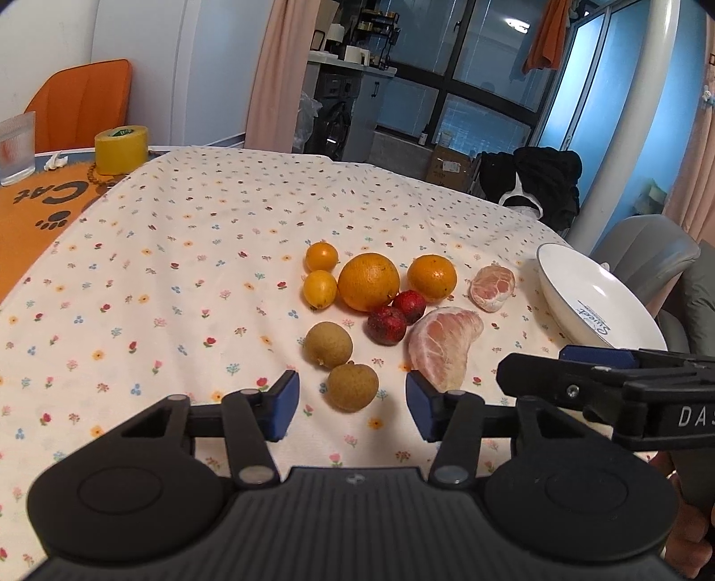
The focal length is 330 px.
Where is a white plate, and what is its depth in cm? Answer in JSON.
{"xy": [592, 305], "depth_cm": 33.9}
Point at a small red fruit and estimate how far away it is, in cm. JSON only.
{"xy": [385, 325], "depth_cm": 21.2}
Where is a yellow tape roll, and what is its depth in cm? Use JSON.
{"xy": [123, 148], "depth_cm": 31.7}
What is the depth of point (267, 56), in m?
0.886
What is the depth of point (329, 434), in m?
0.162
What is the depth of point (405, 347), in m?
0.225
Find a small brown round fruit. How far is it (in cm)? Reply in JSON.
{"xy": [353, 384], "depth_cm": 16.9}
